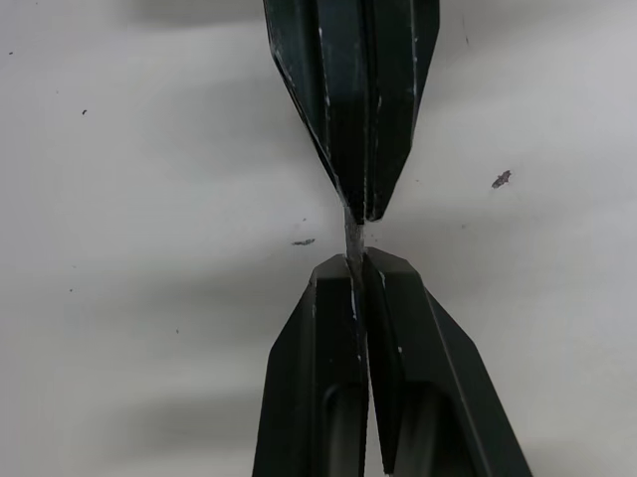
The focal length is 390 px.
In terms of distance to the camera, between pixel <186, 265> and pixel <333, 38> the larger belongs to pixel <186, 265>.
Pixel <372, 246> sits 10 cm from the camera.
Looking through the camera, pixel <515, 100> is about 10 cm away.
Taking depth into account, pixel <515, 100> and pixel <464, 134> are 2 cm apart.
